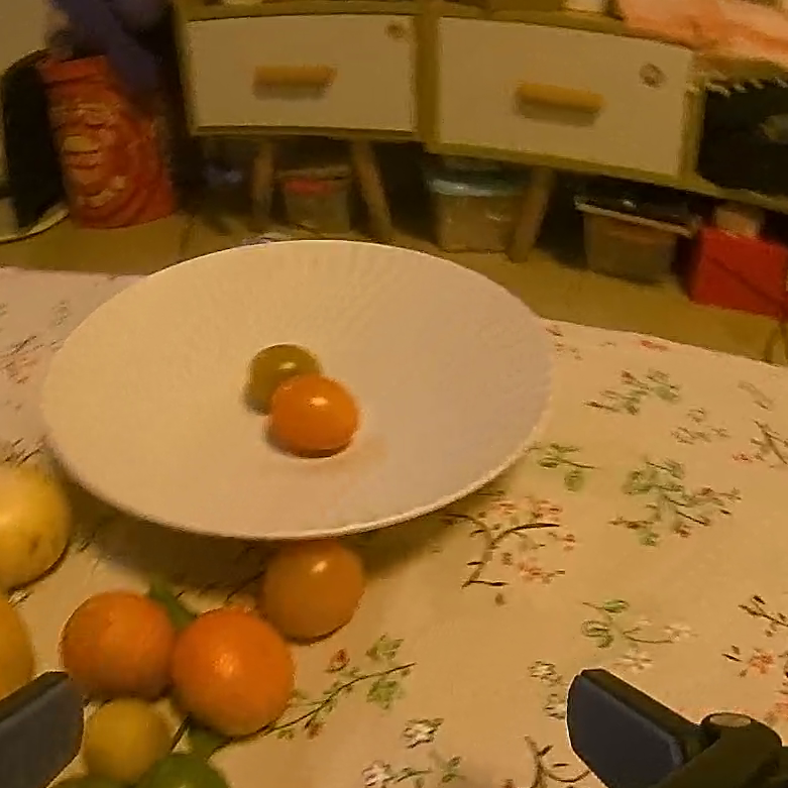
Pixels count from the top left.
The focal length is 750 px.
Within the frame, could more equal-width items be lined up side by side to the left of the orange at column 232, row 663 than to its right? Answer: no
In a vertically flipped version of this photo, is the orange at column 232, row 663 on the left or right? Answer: left
